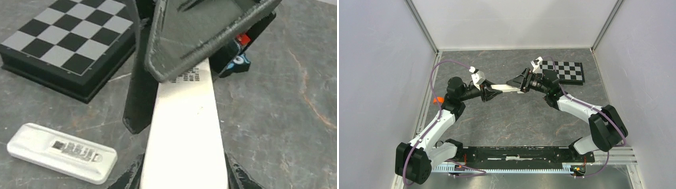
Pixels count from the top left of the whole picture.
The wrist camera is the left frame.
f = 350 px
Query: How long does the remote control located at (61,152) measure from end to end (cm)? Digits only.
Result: 13.4
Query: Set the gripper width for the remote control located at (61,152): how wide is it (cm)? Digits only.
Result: 4.8
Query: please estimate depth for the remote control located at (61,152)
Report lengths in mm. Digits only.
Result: 412
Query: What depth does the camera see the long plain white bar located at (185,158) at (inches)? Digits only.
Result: 4.8
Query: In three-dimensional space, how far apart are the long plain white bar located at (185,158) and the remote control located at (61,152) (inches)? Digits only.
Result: 13.0
